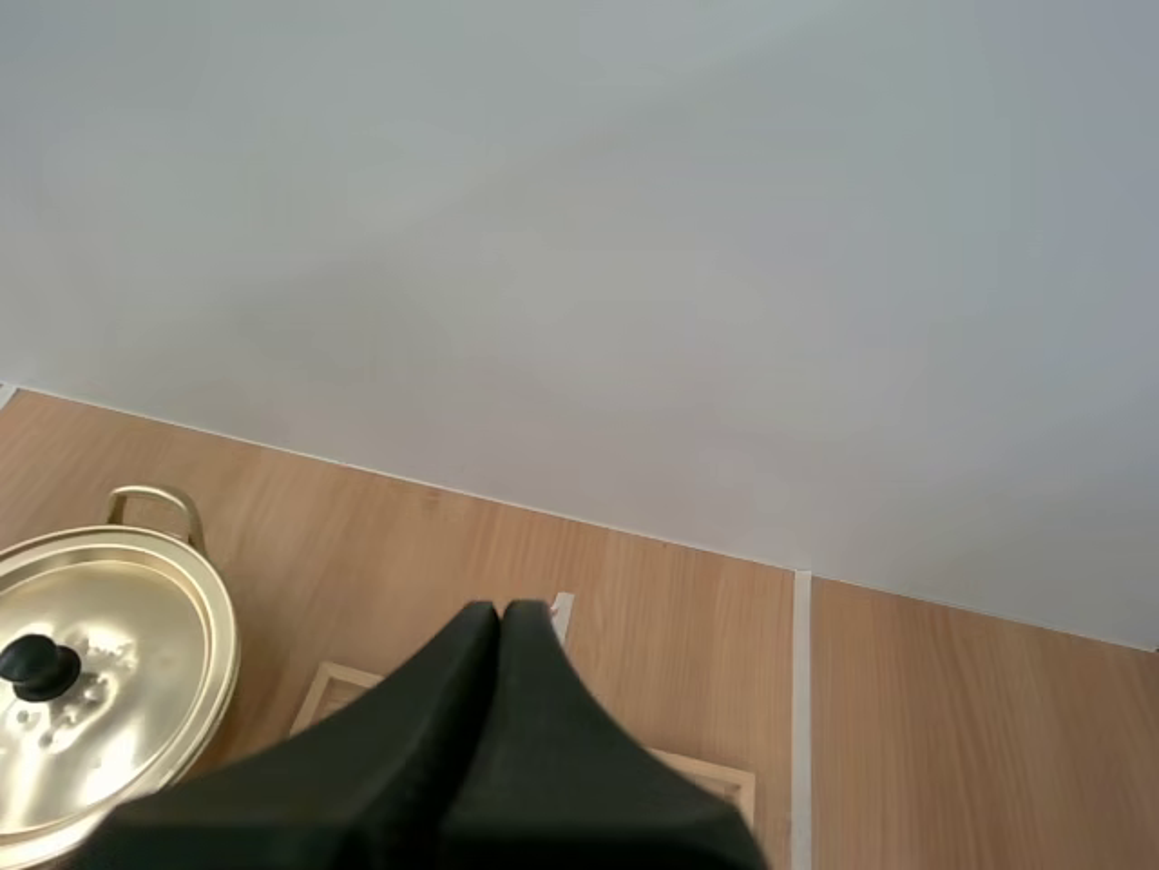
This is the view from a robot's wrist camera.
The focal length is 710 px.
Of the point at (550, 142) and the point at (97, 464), the point at (97, 464) is lower.
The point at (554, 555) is zero centimetres above the work surface.
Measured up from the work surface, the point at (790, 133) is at thirty-one centimetres.
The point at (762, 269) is twenty-five centimetres above the work surface.
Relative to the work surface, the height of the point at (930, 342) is twenty-three centimetres.
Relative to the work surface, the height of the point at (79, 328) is nine centimetres.
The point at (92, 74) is twenty-eight centimetres above the work surface.
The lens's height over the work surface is forty-four centimetres.
